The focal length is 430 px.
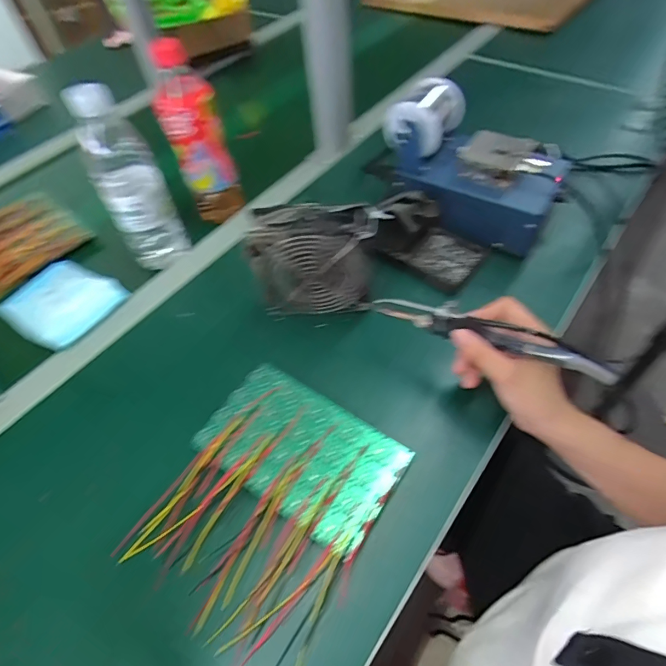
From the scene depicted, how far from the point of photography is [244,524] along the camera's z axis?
1.176 ft

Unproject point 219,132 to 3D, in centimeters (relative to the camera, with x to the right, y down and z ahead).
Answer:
(-13.8, -24.4, 51.9)

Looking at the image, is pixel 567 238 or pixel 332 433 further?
pixel 567 238

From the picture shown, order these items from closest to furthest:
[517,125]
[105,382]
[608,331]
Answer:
[105,382]
[517,125]
[608,331]

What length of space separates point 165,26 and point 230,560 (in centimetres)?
112.4

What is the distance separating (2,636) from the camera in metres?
0.334

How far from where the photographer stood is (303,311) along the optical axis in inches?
19.20

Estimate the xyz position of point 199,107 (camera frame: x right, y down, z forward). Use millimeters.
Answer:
(-154, -261, 493)

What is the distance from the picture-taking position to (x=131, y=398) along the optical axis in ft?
1.507

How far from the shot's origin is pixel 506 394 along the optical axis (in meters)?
0.361

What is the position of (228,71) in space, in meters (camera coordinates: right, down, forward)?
(-0.265, -0.663, 1.082)

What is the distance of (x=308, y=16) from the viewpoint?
1.788 feet

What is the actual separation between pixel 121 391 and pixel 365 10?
115.1 cm

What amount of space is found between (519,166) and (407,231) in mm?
146

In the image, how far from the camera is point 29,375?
46.7 cm

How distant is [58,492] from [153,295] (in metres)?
0.225

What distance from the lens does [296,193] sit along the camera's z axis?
2.092 feet

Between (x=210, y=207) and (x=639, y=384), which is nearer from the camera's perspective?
(x=210, y=207)

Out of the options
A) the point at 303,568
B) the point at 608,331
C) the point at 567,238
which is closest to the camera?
the point at 303,568

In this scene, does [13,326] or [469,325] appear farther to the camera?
[13,326]

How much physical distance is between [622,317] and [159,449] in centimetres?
161.9

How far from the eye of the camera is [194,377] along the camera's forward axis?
47.4cm

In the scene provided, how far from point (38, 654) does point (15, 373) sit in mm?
272
